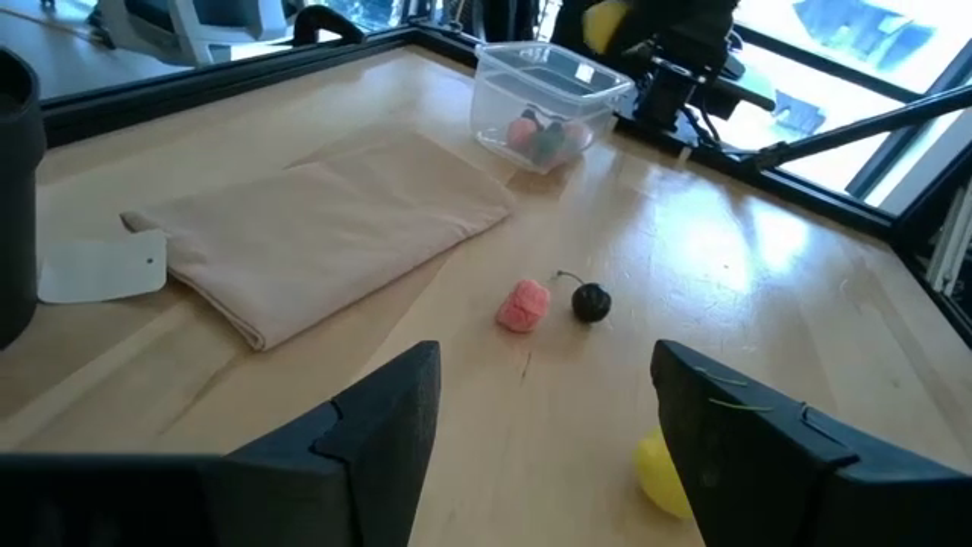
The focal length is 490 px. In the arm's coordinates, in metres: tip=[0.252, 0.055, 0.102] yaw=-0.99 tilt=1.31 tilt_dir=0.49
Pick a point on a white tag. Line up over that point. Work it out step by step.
White tag: at (93, 271)
Where the gripper would land: below the image
Gap right in the image ≈ -0.169 m
Gap up in the image ≈ 0.104 m
Image right, in the arm's axes = (cos(yaw), sin(yaw)) = (cos(-0.99), sin(-0.99)) = (0.549, -0.836)
Image up, in the arm's axes = (-sin(yaw), cos(yaw)) = (0.836, 0.549)
Move = gap right * image right + gap up * image up = -0.169 * (0.549, -0.836) + 0.104 * (0.836, 0.549) = (-0.006, 0.198) m
Target = tip + move = (0.252, 0.055) + (-0.006, 0.198) = (0.246, 0.253) m
Length of the move = sqrt((-0.006)^2 + 0.198^2) = 0.198 m
Lined up already (within 0.02 m)? 0.198 >= 0.02, so no
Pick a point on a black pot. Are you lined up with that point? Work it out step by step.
Black pot: at (22, 123)
Where the gripper would land: below the image
Gap right in the image ≈ -0.159 m
Gap up in the image ≈ 0.073 m
Image right, in the arm's axes = (cos(yaw), sin(yaw)) = (cos(-0.99), sin(-0.99)) = (0.549, -0.836)
Image up, in the arm's axes = (-sin(yaw), cos(yaw)) = (0.836, 0.549)
Move = gap right * image right + gap up * image up = -0.159 * (0.549, -0.836) + 0.073 * (0.836, 0.549) = (-0.026, 0.173) m
Target = tip + move = (0.252, 0.055) + (-0.026, 0.173) = (0.226, 0.228) m
Length of the move = sqrt((-0.026)^2 + 0.173^2) = 0.175 m
Lined up (within 0.02 m)? 0.175 >= 0.02, so no
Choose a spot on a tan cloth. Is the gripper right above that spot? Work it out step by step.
Tan cloth: at (289, 242)
Where the gripper would land: below the image
Gap right in the image ≈ -0.097 m
Gap up in the image ≈ 0.156 m
Image right, in the arm's axes = (cos(yaw), sin(yaw)) = (cos(-0.99), sin(-0.99)) = (0.549, -0.836)
Image up, in the arm's axes = (-sin(yaw), cos(yaw)) = (0.836, 0.549)
Move = gap right * image right + gap up * image up = -0.097 * (0.549, -0.836) + 0.156 * (0.836, 0.549) = (0.077, 0.167) m
Target = tip + move = (0.252, 0.055) + (0.077, 0.167) = (0.329, 0.222) m
Length of the move = sqrt(0.077^2 + 0.167^2) = 0.184 m
Lined up (within 0.02 m)? 0.184 >= 0.02, so no
